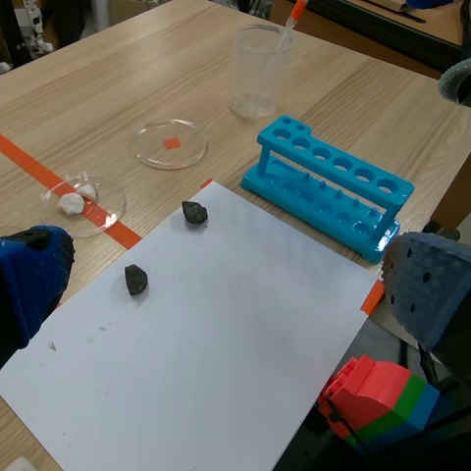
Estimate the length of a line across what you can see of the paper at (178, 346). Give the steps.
Real size ≈ 21.1 cm
Edge pixels: (84, 287), (300, 423)
Size in pixels = √((300 − 84)² + (423 − 287)²) = 255 px
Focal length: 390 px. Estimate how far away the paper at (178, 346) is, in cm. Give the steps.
Depth = focal length × real size ÷ size in pixels = 390 × 21.1 ÷ 255 = 32.3 cm
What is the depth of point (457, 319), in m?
0.084
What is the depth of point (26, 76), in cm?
58.4
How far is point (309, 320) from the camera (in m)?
0.337
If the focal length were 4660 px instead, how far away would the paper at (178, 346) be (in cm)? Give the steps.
Depth = focal length × real size ÷ size in pixels = 4660 × 21.1 ÷ 255 = 385.6 cm
